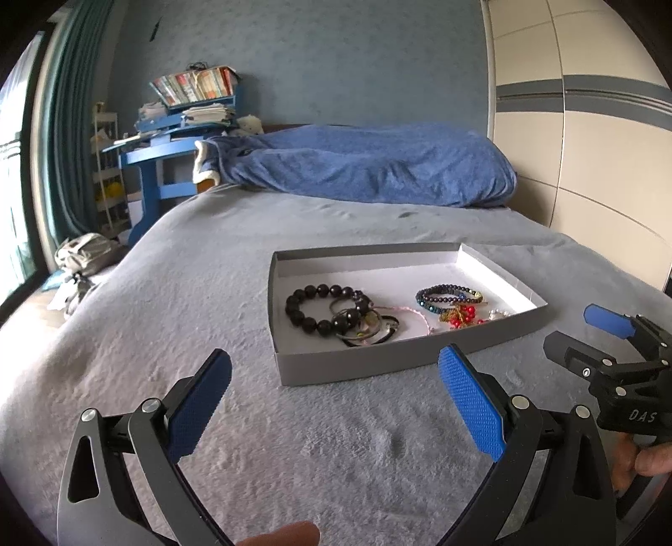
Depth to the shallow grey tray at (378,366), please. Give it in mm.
approximately 185 mm
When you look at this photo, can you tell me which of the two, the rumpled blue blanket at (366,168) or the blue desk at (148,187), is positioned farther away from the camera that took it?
the blue desk
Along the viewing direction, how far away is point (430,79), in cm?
approximately 140.3 cm
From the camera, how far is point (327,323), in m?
approximately 0.233 m
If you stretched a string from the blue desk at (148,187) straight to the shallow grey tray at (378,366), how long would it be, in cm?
approximately 191.9 cm
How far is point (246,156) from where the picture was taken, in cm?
approximately 92.0 cm
